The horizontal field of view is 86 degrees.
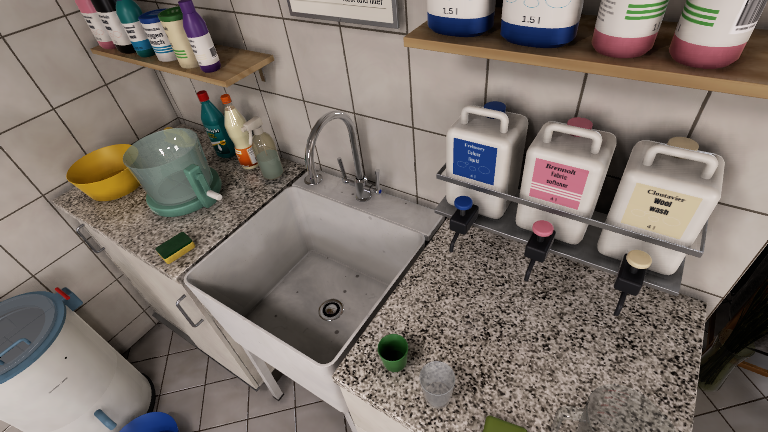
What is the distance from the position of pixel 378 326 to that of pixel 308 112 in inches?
29.07

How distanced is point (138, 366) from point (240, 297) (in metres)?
0.99

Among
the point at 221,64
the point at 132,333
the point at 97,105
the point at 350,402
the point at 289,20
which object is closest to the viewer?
the point at 350,402

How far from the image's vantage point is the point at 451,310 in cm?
102.8

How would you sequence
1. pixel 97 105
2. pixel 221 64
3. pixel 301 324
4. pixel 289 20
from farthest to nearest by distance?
pixel 97 105 → pixel 301 324 → pixel 221 64 → pixel 289 20

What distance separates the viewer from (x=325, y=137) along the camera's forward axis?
1.39m

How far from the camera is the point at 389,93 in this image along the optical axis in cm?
111.4

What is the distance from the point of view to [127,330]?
6.589 feet

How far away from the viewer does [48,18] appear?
1389 millimetres

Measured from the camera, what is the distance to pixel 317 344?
4.409ft

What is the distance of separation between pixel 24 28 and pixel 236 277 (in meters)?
1.07

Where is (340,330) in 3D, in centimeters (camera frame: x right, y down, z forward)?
(-14.5, 38.3, 137.3)

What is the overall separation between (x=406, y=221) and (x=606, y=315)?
590mm

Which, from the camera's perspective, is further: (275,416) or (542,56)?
(275,416)

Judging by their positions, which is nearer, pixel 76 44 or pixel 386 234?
pixel 386 234

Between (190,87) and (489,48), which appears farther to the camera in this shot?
(190,87)

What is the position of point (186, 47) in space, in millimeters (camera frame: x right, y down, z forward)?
(-581, -496, 1209)

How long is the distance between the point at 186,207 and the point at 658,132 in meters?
1.34

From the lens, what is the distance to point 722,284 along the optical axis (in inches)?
36.59

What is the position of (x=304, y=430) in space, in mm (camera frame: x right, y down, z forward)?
(-325, 877, 1680)

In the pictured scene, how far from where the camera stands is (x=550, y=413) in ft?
2.72

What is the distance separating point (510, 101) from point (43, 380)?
5.449 ft

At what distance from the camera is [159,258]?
4.154 ft
